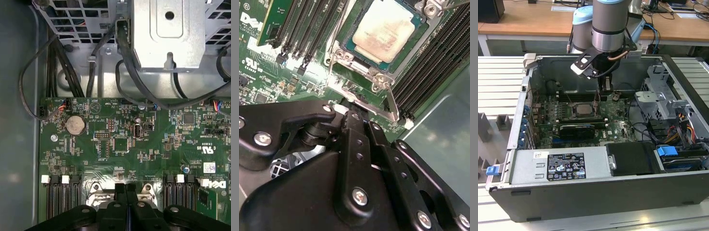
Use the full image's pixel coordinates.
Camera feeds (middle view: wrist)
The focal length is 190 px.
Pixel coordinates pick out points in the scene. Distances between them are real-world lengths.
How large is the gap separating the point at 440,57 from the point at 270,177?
7.12 inches

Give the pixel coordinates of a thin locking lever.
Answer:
(394, 103)

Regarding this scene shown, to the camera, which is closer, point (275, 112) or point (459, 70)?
point (275, 112)

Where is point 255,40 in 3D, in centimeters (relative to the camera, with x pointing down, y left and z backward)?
(-6.9, 9.1, -16.8)

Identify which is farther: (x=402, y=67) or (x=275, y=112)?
(x=402, y=67)

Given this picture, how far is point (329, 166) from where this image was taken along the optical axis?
0.077 m

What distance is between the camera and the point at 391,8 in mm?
155

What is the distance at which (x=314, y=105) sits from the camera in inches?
4.36

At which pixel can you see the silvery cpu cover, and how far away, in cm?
(353,63), 18.1 cm

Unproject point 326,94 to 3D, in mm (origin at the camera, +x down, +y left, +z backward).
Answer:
(-23, 30, -202)

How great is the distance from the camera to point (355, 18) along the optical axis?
0.526ft

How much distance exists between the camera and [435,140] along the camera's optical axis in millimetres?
191

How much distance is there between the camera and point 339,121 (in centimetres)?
11.9

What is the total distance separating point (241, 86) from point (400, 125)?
173 millimetres

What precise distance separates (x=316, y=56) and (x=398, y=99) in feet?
0.311

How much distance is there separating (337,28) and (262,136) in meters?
0.130

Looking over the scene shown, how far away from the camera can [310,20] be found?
160 mm

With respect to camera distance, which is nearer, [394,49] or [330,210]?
[330,210]

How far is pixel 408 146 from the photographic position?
12.5 centimetres
